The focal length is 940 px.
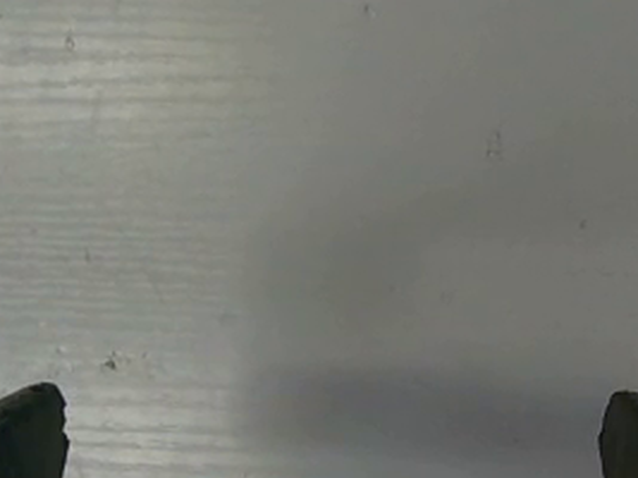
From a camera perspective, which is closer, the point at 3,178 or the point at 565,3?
the point at 565,3

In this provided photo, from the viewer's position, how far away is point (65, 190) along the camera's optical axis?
207 millimetres

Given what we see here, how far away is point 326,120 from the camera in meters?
0.196

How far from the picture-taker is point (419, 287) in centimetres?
19.6

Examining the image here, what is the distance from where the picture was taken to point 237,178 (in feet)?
0.657

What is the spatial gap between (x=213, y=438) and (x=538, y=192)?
8.8 cm

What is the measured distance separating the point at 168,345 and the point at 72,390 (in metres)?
0.025

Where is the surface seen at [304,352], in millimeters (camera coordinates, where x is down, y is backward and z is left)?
(24, -201, 3)

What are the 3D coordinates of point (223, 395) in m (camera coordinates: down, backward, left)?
(0.034, -0.205, 0.021)

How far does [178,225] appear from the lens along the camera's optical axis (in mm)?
203

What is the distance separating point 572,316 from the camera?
191mm

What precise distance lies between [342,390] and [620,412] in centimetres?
7.4

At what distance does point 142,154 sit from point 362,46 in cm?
5.2

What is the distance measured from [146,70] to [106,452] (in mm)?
84

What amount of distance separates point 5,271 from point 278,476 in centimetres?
7.5

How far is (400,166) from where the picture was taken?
7.65 inches

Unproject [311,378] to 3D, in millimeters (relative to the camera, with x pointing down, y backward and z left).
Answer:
(30, -201, 1)

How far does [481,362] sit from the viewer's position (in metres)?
0.195

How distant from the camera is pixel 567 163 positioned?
0.619 feet
